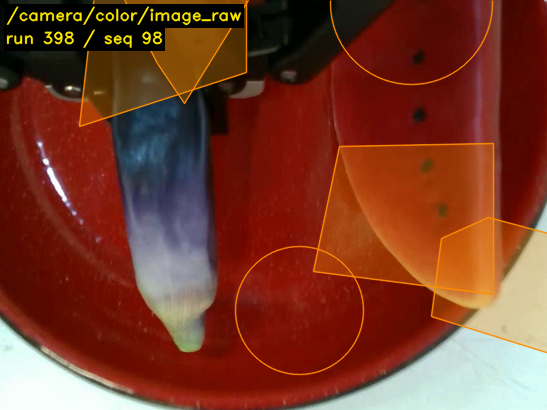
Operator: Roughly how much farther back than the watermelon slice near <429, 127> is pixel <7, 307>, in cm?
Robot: 3.4 centimeters.
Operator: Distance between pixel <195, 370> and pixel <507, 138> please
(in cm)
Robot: 15.1 centimeters.
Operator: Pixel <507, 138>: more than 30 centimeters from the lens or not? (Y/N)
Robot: N.
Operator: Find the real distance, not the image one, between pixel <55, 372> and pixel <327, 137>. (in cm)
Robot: 15.7 centimeters.
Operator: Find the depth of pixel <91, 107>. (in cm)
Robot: 22.8 centimeters.
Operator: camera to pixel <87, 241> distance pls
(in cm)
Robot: 23.2 centimeters.
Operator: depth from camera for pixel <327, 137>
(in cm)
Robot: 23.5 centimeters.
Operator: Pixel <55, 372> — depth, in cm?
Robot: 24.5 centimeters.
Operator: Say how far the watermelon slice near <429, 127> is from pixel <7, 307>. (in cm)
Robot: 16.2 centimeters.
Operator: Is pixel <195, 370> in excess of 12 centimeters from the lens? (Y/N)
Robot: Y.
